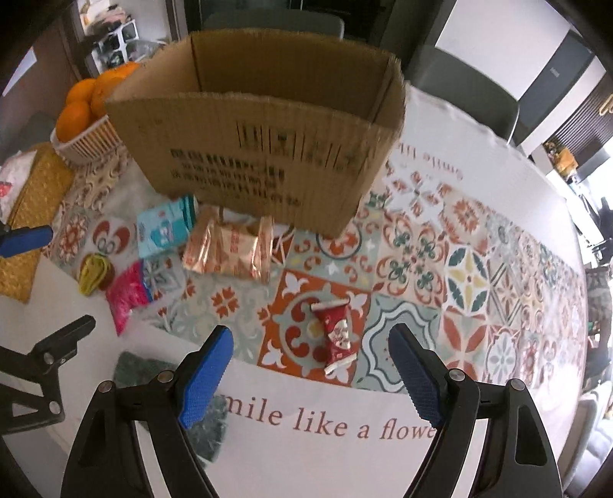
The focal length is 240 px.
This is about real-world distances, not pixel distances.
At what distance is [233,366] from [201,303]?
0.070 m

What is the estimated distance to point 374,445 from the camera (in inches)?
7.47

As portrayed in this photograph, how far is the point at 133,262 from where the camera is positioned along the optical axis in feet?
0.711

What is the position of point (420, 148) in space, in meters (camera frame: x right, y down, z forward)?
(0.179, -0.187, 0.319)

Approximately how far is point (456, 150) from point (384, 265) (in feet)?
0.966

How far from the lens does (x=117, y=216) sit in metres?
0.230

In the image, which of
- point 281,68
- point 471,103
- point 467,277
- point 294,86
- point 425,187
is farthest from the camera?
point 471,103

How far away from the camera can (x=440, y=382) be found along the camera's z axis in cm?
6.7

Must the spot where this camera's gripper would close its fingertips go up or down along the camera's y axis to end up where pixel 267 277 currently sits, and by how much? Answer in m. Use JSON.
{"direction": "up", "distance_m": 0.024}

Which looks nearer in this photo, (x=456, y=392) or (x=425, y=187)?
(x=456, y=392)

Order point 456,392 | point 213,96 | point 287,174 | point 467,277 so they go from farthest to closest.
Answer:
1. point 467,277
2. point 287,174
3. point 213,96
4. point 456,392

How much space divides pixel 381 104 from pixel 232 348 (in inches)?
9.49

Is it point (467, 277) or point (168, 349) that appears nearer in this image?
point (168, 349)

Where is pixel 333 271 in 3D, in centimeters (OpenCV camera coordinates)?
(2.4, 0.7, 24.1)

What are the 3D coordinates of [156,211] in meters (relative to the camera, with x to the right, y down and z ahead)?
(-0.162, -0.055, 0.206)

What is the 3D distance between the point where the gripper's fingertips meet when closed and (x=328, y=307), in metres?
0.089

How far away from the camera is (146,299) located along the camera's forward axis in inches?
7.24

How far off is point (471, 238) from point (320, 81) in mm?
283

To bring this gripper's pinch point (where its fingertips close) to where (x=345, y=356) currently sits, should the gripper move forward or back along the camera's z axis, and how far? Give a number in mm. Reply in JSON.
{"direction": "forward", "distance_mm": 81}

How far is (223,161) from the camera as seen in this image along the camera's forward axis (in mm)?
161

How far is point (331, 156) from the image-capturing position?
133 millimetres

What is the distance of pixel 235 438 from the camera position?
17.9 cm

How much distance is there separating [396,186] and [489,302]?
0.679 feet

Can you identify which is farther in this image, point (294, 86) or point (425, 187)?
point (425, 187)

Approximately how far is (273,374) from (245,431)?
0.071 metres

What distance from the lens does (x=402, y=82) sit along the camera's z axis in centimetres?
12.9

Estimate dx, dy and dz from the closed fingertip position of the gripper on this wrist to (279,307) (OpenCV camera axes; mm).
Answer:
(-30, 5, 95)
